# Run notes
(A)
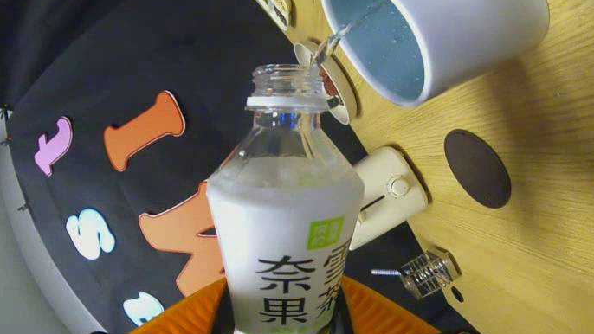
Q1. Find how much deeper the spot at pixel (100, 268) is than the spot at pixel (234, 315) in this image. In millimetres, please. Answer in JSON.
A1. {"value_mm": 683}

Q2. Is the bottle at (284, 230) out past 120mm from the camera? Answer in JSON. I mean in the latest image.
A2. {"value": false}

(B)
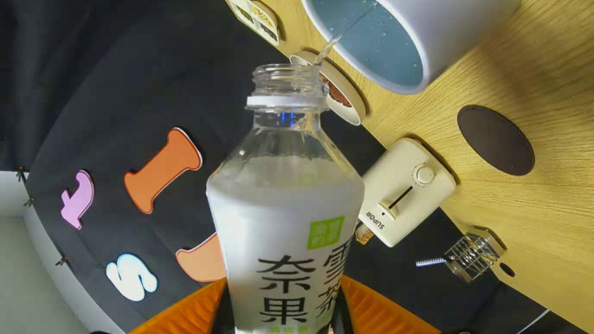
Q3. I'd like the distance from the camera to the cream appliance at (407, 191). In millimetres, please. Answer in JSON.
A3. {"value_mm": 374}

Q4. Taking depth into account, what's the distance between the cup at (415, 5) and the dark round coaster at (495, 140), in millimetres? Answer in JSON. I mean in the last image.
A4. {"value_mm": 210}

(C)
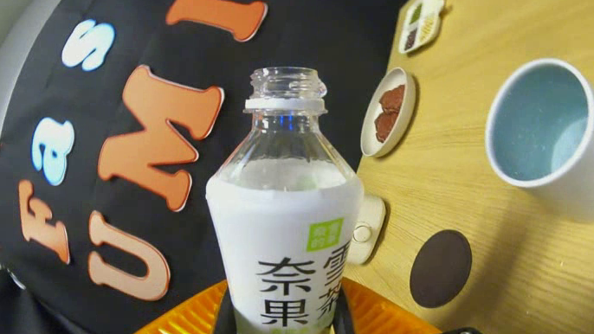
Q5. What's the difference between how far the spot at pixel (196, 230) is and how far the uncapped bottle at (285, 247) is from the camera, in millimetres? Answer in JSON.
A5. {"value_mm": 579}

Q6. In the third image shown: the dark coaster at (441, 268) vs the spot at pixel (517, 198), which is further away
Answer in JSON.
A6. {"value": "dark coaster at (441, 268)"}

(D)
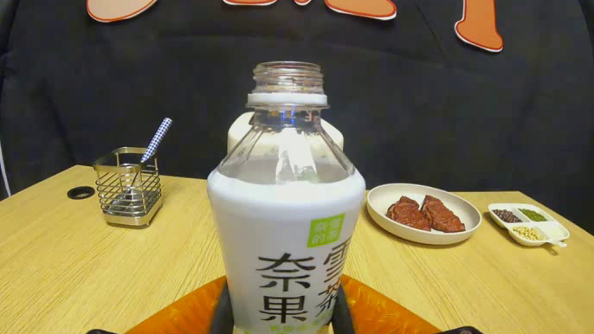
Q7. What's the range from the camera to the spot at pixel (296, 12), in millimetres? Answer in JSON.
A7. {"value_mm": 462}

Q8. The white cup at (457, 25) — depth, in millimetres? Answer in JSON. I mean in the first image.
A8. {"value_mm": 64}

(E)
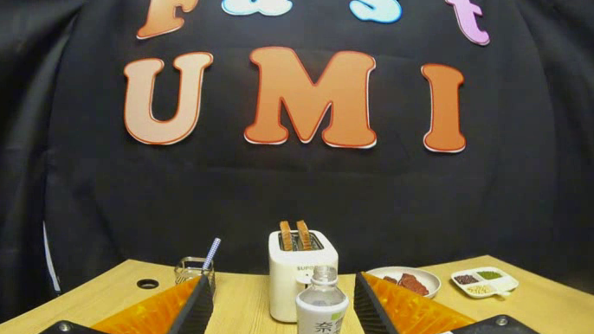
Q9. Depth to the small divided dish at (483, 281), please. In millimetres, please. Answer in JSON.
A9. {"value_mm": 515}

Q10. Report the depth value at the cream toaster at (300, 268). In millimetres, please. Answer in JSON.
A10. {"value_mm": 415}

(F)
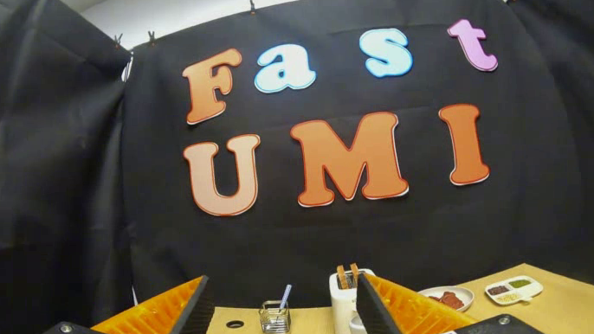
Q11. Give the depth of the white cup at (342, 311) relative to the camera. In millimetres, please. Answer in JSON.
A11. {"value_mm": 527}

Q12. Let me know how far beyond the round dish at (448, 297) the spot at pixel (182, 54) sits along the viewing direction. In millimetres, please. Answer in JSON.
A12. {"value_mm": 498}

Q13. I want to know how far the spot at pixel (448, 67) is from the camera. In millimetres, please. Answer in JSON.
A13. {"value_mm": 901}

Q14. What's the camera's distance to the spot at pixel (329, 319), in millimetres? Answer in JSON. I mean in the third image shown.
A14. {"value_mm": 112}

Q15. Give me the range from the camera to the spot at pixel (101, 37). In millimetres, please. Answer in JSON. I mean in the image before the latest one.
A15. {"value_mm": 727}

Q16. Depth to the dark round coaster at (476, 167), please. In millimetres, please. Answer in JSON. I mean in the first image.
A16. {"value_mm": 226}

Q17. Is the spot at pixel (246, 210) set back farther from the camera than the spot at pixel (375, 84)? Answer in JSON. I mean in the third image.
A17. {"value": false}

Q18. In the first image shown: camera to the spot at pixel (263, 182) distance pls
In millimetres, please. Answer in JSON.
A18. {"value_mm": 85}

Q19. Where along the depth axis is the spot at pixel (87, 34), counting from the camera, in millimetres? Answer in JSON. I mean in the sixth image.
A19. {"value_mm": 862}

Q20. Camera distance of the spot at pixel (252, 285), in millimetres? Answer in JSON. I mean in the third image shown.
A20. {"value_mm": 94}

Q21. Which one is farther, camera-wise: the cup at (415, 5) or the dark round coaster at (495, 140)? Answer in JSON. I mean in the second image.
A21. {"value": "dark round coaster"}

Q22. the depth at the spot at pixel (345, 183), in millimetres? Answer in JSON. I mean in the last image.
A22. {"value_mm": 862}

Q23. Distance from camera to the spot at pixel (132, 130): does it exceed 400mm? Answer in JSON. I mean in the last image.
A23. {"value": true}

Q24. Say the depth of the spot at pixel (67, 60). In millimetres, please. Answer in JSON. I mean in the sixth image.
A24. {"value_mm": 746}

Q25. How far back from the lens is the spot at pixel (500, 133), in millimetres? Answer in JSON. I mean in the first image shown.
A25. {"value_mm": 169}

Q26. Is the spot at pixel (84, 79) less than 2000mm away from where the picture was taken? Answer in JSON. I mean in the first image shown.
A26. {"value": true}

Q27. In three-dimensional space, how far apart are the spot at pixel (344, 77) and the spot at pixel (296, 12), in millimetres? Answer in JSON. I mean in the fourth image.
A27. {"value_mm": 172}

